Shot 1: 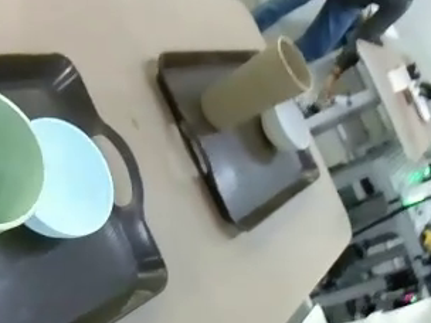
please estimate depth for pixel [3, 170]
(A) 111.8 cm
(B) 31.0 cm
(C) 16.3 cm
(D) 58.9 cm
B

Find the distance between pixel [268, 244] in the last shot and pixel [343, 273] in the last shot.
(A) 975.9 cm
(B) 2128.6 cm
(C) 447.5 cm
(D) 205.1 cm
D

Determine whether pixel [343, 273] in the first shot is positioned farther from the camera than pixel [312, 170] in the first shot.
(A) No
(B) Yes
B

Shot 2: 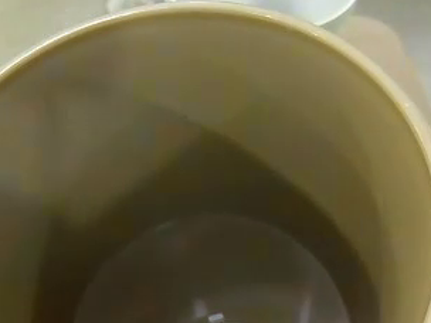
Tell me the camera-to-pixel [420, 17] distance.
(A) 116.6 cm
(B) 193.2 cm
B

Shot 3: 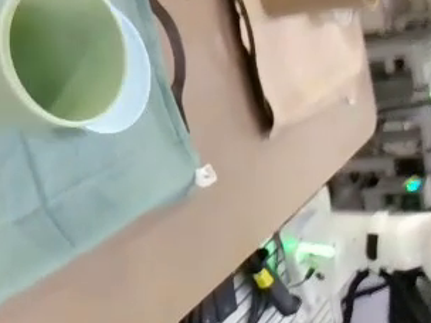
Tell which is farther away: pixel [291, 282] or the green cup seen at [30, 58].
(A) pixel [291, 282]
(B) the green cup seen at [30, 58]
A

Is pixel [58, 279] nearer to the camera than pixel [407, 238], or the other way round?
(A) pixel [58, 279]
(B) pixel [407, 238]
A

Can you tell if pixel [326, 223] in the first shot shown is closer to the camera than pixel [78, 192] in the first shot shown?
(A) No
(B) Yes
A

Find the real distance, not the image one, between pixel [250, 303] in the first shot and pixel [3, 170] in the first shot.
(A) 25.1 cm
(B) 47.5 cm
B

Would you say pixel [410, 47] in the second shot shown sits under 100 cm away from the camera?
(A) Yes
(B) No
B

